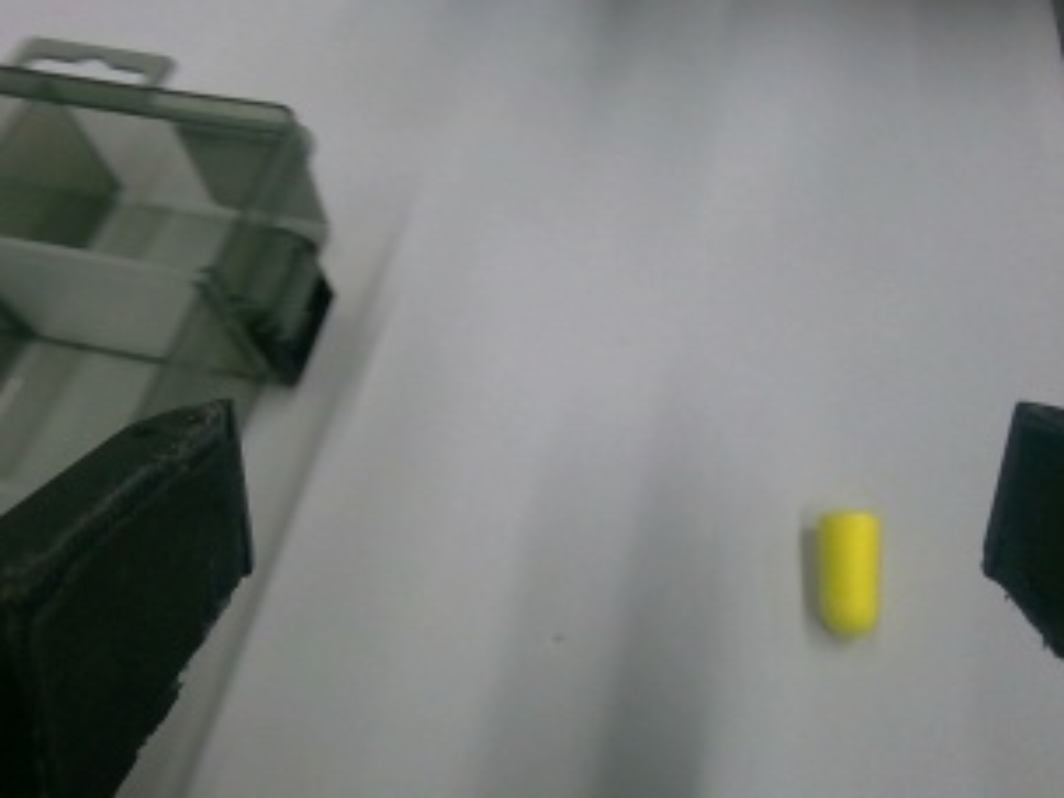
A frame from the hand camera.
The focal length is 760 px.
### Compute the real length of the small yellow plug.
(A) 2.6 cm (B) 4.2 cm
(A)

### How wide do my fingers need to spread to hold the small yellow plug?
1.3 cm

